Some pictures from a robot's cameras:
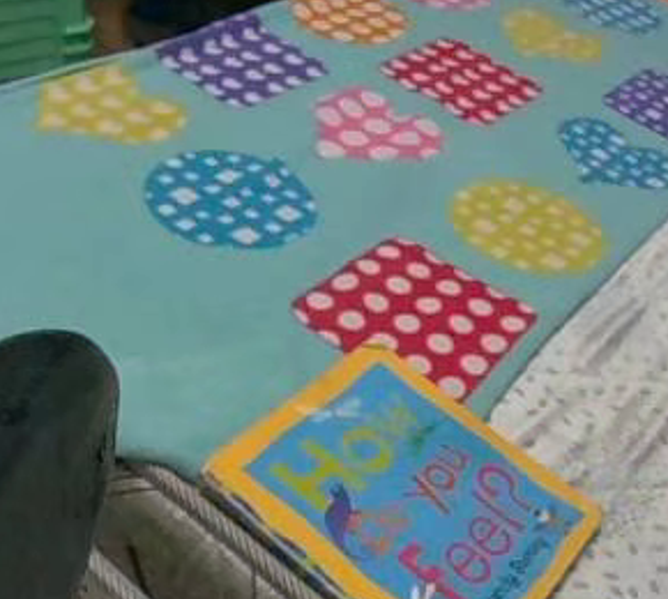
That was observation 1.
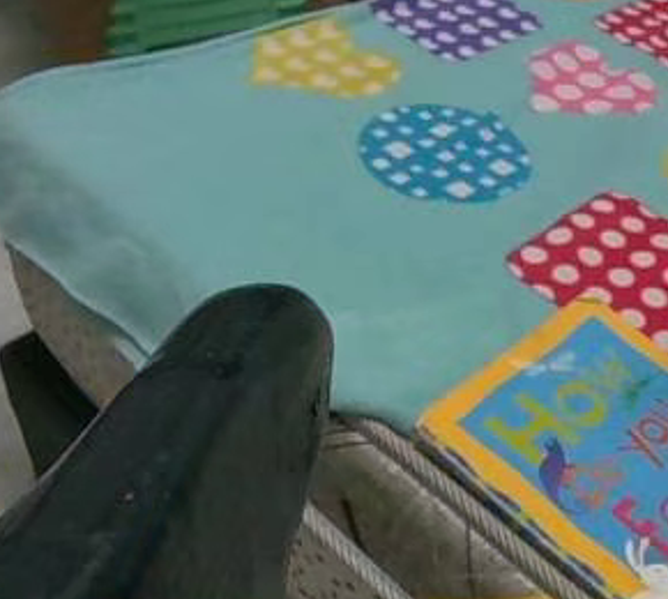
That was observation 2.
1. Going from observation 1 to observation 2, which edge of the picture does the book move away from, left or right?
left
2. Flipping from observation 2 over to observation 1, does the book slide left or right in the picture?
left
